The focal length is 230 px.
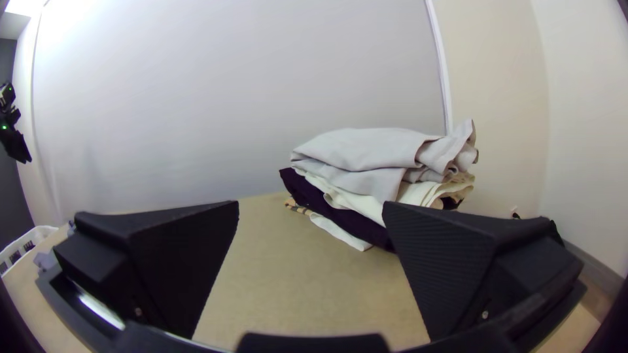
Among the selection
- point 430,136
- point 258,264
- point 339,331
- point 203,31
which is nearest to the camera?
point 339,331

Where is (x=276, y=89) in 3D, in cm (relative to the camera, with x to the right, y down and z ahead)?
(-10.6, -16.7, 60.3)

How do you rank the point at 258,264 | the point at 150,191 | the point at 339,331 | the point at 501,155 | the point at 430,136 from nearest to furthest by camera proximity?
the point at 339,331 < the point at 430,136 < the point at 258,264 < the point at 501,155 < the point at 150,191

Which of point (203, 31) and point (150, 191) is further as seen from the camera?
point (150, 191)

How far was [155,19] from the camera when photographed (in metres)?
0.498

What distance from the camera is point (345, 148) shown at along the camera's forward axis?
0.358m

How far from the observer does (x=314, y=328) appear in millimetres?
172

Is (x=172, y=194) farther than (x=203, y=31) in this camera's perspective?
Yes

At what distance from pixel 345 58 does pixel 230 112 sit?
0.363m

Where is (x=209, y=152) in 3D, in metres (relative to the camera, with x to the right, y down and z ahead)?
(-0.311, 0.008, 0.611)

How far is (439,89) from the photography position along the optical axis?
2.170 ft

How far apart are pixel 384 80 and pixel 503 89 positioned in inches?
14.21

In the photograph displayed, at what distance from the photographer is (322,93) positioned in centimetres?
62.0

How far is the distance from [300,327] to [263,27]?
26.41 inches

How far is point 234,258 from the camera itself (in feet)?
1.002

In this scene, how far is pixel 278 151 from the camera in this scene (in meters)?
0.635

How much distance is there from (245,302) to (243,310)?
14 mm

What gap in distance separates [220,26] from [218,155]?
384 mm

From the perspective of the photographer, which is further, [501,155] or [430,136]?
[501,155]

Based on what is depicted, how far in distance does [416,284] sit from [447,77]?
75.9 cm

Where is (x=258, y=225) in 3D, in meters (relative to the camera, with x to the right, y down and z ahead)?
(-0.108, 0.145, 0.404)

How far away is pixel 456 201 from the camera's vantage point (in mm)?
259

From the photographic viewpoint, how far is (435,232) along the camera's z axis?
0.063m
